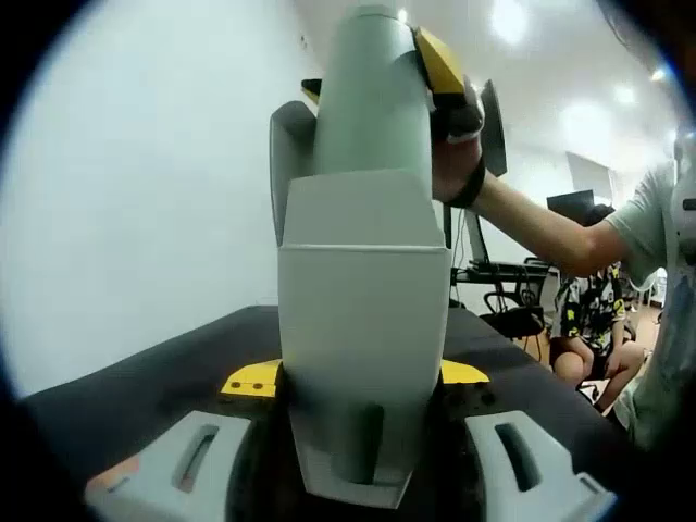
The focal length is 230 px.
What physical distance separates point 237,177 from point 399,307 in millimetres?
709

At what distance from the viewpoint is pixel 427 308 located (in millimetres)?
74

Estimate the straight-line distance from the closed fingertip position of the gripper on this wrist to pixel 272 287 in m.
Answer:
0.798

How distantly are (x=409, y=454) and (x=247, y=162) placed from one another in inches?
31.92

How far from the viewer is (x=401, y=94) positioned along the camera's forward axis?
88 millimetres

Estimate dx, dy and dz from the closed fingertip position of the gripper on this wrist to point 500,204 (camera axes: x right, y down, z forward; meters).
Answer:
(0.179, -0.118, 0.103)

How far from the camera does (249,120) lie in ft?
2.077

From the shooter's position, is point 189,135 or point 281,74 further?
point 281,74

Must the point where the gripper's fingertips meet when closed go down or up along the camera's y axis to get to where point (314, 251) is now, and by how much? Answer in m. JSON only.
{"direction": "up", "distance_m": 0.054}

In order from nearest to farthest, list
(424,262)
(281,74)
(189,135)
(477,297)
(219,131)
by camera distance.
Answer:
(424,262)
(189,135)
(219,131)
(281,74)
(477,297)

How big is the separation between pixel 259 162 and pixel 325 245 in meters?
0.819

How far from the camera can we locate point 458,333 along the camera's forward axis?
43.4cm

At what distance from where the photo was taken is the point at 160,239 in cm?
34.1

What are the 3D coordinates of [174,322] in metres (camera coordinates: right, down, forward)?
(-0.380, 0.130, 0.369)

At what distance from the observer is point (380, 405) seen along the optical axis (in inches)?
3.10

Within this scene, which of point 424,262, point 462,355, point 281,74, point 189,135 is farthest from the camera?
point 281,74

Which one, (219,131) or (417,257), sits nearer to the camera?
(417,257)

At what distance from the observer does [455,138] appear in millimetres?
161

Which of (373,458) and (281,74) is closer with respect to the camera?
(373,458)

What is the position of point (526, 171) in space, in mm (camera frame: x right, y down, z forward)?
(2148, -1113, 2078)

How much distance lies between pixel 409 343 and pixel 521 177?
3040mm

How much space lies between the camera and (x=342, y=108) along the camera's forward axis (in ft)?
0.293

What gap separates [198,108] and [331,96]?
1.847 feet

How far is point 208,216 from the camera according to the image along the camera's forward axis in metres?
0.497

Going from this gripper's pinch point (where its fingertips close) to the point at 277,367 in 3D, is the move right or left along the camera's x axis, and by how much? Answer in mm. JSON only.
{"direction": "left", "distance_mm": 34}

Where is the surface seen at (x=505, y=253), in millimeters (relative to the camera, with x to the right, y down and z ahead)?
(1755, -86, 2239)

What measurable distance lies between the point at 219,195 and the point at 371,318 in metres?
0.622
